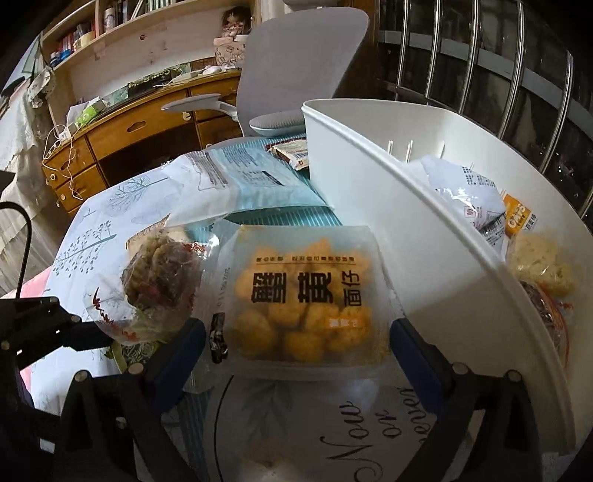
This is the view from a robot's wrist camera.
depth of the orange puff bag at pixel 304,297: 10.7 cm.
